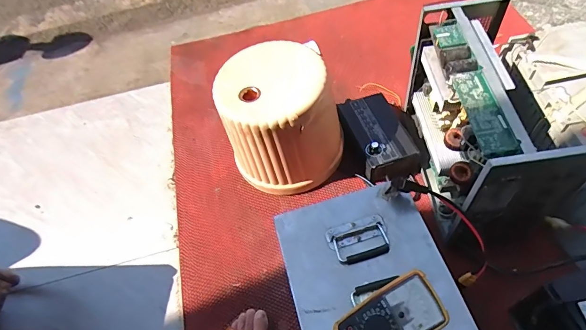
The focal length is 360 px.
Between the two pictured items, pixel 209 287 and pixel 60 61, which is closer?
pixel 209 287

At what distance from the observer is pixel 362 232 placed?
65.1 centimetres

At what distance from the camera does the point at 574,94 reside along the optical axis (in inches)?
27.40

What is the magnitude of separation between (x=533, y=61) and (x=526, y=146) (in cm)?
34.2

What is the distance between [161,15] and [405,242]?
1.31 metres

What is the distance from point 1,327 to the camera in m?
0.82

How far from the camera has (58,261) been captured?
98.9 cm

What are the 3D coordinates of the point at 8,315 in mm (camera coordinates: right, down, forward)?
(-625, 336, 845)

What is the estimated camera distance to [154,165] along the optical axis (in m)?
1.06

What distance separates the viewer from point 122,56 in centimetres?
129.6

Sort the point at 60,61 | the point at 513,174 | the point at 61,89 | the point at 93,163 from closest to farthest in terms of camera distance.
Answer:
the point at 513,174, the point at 93,163, the point at 61,89, the point at 60,61

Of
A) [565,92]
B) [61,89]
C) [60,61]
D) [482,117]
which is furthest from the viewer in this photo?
[60,61]

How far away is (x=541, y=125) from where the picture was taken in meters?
0.74

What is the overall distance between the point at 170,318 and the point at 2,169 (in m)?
0.67

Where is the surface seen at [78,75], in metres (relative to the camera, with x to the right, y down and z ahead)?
(-0.700, -0.291, 1.282)

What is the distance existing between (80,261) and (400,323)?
0.87m

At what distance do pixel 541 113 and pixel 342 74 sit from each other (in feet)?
1.82

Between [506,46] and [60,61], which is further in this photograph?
[60,61]

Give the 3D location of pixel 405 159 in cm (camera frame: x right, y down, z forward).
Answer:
(26.7, -1.2, 84.2)

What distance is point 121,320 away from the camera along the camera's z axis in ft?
2.65

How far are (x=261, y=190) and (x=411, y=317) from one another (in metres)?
0.50

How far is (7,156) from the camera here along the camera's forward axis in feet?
3.61

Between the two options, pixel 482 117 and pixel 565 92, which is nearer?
pixel 482 117
